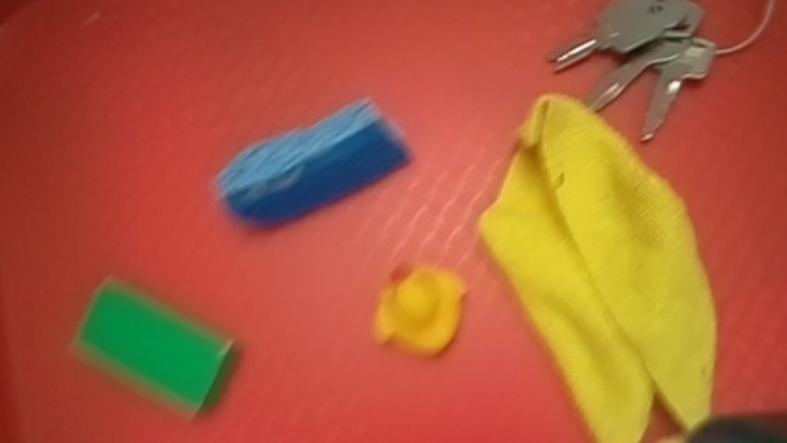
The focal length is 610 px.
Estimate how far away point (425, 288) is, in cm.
23.0
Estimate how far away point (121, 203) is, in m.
0.26
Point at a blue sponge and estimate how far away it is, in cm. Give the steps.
Position in the image: (300, 172)
Edge pixels: (227, 202), (394, 129)
Span in pixels = √((394 - 227)² + (202 - 129)²) = 182 px
Real span ≈ 7.0 cm
Distance from the camera = focal length × real span / span in pixels = 610 × 7.0 / 182 = 23.5 cm
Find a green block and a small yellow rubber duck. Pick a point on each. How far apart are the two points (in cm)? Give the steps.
Green block: at (157, 349), depth ≈ 23.9 cm
Small yellow rubber duck: at (420, 311), depth ≈ 22.9 cm
Difference across the image ≈ 10.6 cm
Depth difference = 23.9 - 22.9 = 1.0 cm
Distance = √(difference across the image² + depth difference²) = √(10.6² + 1.0²) = 10.6 cm
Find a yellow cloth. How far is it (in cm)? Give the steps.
Position in the image: (588, 233)
Edge pixels: (527, 312), (689, 223)
Span in pixels = √((689 - 527)² + (312 - 223)²) = 185 px
Real span ≈ 6.7 cm
Distance from the camera = focal length × real span / span in pixels = 610 × 6.7 / 185 = 22.1 cm
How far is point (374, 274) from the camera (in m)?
0.25
